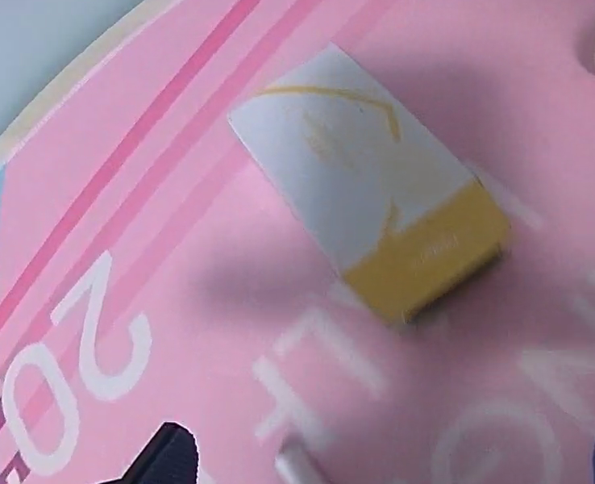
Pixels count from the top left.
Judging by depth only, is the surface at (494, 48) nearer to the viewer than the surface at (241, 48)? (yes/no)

Yes

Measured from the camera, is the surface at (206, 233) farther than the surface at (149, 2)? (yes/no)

No

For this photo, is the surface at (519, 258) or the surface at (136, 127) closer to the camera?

The surface at (519, 258)

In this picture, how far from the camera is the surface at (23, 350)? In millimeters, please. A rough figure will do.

~243 mm

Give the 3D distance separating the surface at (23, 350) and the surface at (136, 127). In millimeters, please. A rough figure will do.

~141 mm

